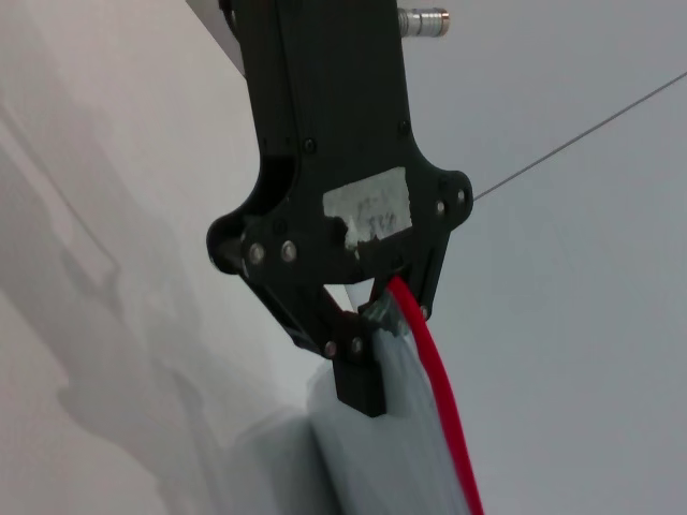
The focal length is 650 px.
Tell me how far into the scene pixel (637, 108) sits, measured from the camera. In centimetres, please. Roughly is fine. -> Roughly 55 cm.
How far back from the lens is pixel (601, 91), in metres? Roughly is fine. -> 0.57 m or so.
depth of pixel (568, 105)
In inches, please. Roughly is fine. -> Somewhere near 23 in.
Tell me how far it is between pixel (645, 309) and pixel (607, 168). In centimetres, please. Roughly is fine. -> 13 cm or so.
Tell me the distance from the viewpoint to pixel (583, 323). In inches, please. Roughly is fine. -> 21 in or so.
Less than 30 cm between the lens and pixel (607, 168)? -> No.
